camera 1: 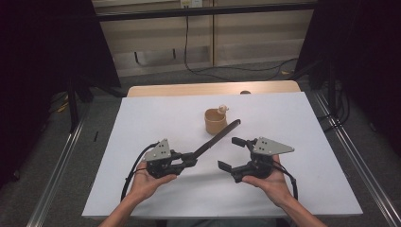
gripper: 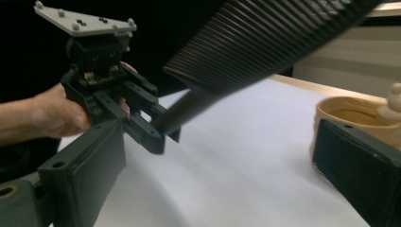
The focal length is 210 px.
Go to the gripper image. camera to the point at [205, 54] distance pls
11.0 cm
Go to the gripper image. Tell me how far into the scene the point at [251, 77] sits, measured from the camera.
10.6 cm
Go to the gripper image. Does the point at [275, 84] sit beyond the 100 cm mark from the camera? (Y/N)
N
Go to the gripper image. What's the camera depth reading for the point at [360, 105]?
22.9 cm
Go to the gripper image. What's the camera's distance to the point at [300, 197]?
21.4 cm
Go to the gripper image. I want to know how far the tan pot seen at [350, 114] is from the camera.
23.8 cm
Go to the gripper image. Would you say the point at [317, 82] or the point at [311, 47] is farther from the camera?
The point at [317, 82]
